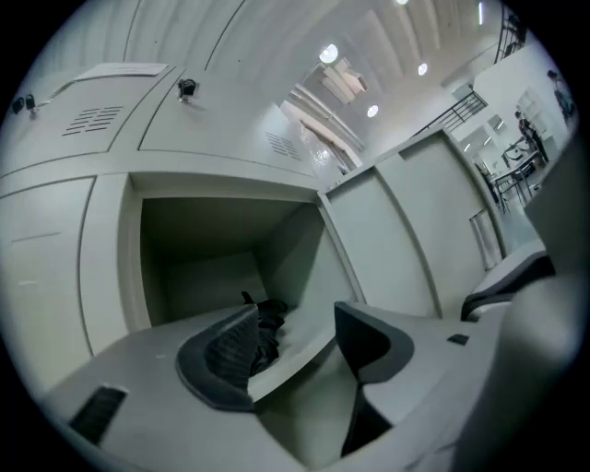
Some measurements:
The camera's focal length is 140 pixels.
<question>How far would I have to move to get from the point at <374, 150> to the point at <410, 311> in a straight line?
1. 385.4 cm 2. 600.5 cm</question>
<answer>2</answer>
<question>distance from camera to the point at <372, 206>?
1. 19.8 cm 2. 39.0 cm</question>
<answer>1</answer>
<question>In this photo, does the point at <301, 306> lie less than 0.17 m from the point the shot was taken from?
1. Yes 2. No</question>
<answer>2</answer>
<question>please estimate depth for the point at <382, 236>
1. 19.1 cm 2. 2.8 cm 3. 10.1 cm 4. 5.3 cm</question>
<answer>1</answer>
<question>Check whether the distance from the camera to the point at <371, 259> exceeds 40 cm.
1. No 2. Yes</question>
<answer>1</answer>
